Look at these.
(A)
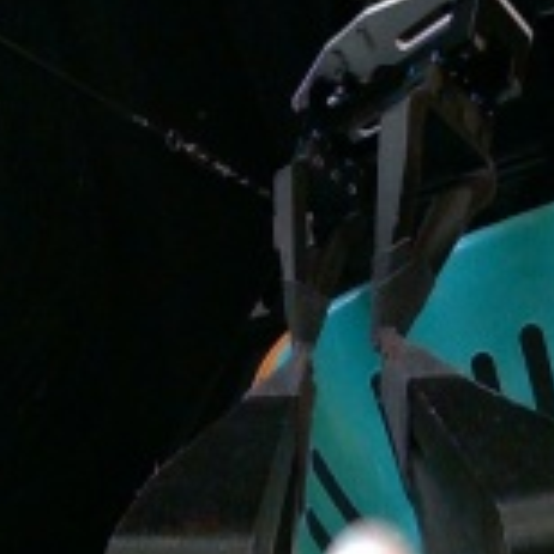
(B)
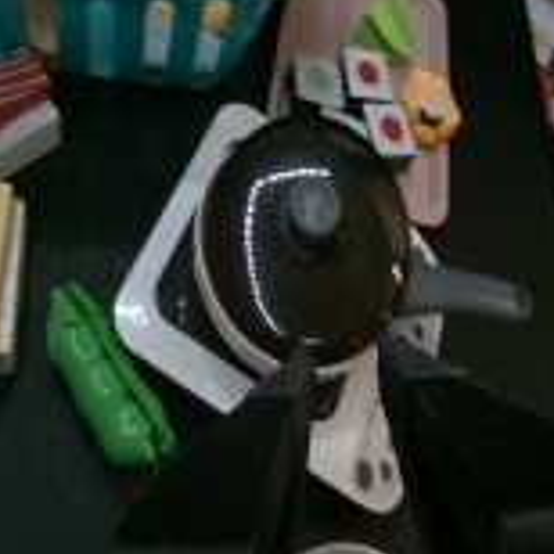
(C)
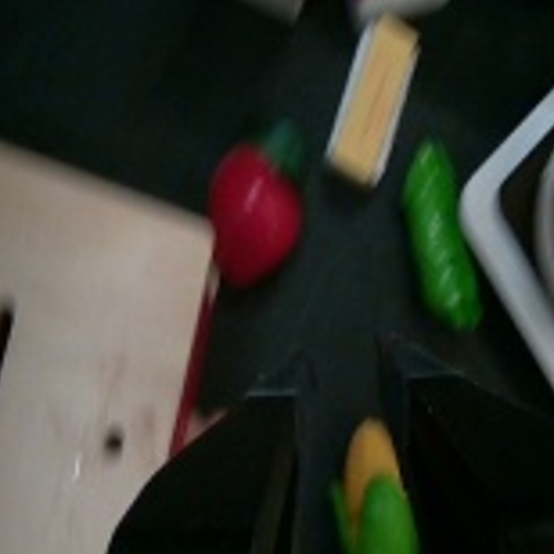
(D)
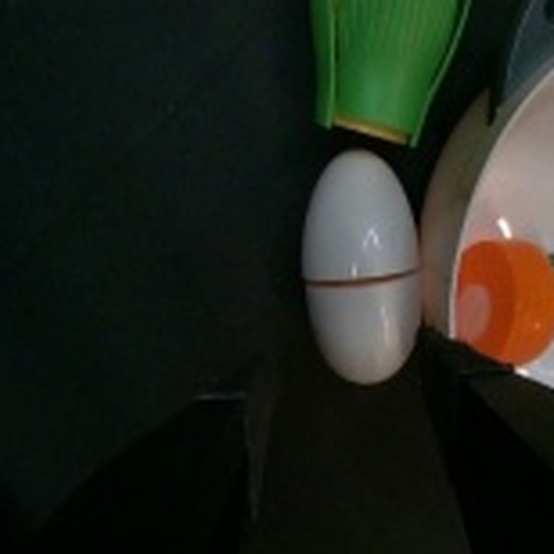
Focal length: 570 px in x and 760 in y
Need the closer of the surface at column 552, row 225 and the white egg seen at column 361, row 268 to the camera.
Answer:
white egg seen at column 361, row 268
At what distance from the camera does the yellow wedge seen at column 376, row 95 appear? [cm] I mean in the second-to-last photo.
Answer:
32.9
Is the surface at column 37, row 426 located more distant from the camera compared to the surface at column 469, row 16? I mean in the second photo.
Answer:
No.
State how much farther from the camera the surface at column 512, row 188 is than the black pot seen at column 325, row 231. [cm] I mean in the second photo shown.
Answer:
18.5
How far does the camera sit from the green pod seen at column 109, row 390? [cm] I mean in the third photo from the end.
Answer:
28.2
